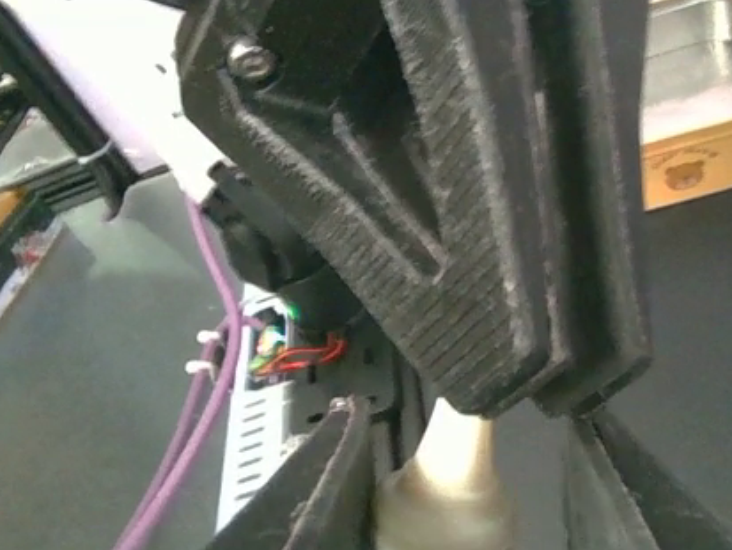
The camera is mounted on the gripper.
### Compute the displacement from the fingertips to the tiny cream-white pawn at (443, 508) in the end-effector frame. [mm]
3 millimeters left / 4 millimeters down / 7 millimeters back

